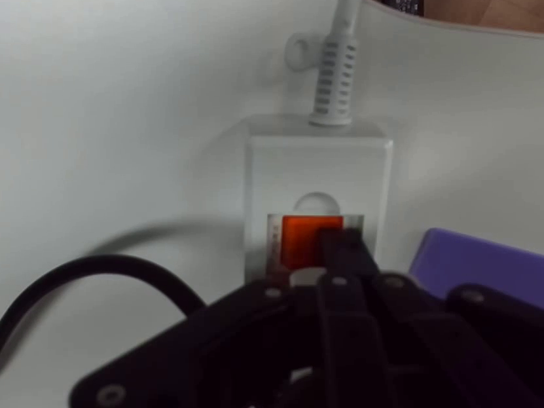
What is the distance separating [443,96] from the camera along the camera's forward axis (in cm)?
19.2

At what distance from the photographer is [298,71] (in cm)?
18.5

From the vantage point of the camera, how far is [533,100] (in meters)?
0.195

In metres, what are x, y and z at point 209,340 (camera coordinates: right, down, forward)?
(-0.013, 0.029, 0.100)

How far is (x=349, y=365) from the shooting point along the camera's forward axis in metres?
0.088

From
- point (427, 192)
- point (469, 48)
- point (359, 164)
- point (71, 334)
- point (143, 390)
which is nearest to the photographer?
point (143, 390)

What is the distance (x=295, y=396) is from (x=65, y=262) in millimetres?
158

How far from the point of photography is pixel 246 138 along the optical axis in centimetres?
16.0

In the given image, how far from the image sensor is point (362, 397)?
0.254 ft

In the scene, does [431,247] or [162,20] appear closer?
[162,20]

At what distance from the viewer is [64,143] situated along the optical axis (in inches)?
7.57

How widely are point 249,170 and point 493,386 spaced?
9.9cm

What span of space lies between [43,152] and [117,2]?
0.221ft

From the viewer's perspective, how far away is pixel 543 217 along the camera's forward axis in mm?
215

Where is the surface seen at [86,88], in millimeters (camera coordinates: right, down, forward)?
(-72, -45, 185)

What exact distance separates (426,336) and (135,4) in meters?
0.149

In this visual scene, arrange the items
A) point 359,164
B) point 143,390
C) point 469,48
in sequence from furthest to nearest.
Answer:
point 469,48, point 359,164, point 143,390

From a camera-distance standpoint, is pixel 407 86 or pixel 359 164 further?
pixel 407 86

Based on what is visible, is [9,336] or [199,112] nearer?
[199,112]

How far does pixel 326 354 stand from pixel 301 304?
0.035m

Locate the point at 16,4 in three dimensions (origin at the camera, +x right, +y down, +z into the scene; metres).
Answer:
(-0.093, -0.072, 0.172)

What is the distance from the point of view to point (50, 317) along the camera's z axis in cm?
22.4

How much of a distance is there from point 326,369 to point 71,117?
0.493 ft
